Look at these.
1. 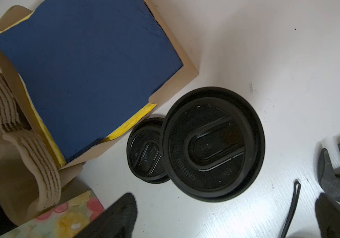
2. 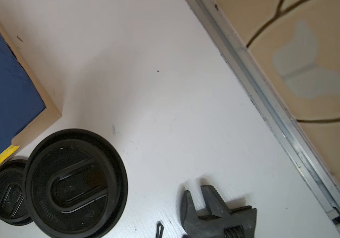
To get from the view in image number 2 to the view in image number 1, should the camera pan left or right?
left
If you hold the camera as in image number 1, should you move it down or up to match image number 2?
up
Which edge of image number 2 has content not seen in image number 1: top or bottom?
top
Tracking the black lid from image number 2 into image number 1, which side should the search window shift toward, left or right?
right
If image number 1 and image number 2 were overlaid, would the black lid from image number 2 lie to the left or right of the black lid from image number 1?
left
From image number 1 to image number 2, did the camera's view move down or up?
up
